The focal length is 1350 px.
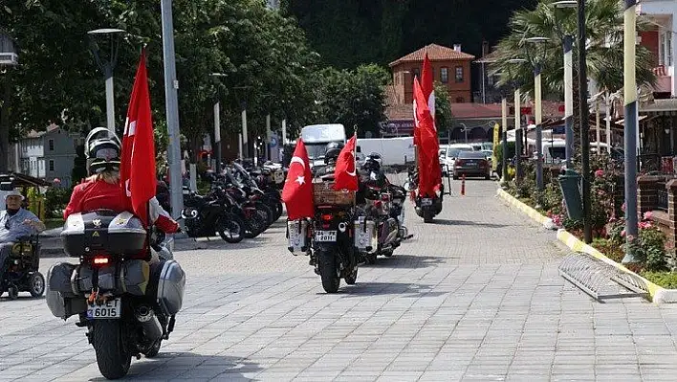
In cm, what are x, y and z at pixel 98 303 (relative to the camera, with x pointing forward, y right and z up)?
(1001, -178, -84)

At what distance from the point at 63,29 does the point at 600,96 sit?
19.4 m

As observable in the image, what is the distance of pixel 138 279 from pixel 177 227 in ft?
3.49

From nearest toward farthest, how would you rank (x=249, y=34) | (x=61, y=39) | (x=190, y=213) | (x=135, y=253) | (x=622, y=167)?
(x=135, y=253), (x=190, y=213), (x=622, y=167), (x=61, y=39), (x=249, y=34)

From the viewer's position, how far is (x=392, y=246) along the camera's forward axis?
862 inches

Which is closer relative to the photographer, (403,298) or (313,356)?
(313,356)

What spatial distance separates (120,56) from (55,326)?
21694 millimetres

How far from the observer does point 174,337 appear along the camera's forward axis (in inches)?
507

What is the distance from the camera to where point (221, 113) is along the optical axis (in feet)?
209

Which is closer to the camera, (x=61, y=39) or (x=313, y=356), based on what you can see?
(x=313, y=356)

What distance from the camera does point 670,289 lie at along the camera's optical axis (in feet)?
47.1

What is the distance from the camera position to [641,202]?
21703 millimetres

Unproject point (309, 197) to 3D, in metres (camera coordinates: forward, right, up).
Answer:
(17.27, -0.37, -0.09)

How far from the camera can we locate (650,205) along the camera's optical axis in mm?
21641

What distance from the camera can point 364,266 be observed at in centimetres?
2138

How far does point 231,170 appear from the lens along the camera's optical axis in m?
33.0

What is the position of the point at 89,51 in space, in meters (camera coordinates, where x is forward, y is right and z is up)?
(34.69, -6.39, 3.58)

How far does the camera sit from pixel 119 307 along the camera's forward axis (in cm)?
1002

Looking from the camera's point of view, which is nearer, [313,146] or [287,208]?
[287,208]

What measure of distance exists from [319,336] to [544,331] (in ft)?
6.78

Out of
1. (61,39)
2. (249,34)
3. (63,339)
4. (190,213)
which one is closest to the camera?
(63,339)

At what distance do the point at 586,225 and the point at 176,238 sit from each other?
10150 mm

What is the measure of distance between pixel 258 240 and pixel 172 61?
15.4 ft
